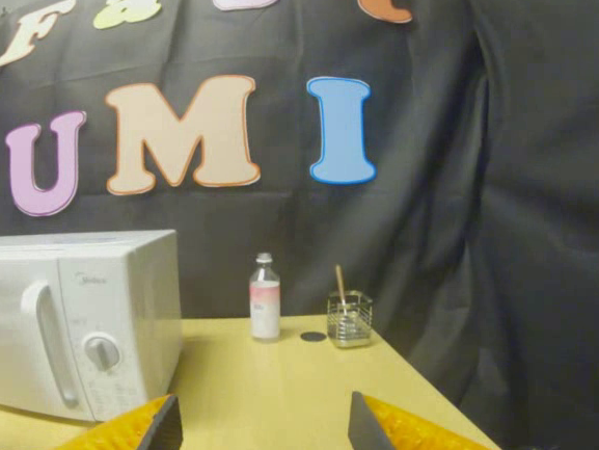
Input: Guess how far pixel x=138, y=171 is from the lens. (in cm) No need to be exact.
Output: About 72 centimetres.
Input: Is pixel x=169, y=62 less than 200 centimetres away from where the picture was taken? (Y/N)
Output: Y.
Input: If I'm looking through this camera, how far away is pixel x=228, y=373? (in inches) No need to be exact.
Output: About 20 inches.
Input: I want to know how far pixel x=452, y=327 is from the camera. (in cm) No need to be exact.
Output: About 88 centimetres.
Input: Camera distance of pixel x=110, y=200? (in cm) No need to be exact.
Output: About 72 centimetres.
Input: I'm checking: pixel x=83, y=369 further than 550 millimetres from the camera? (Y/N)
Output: N.
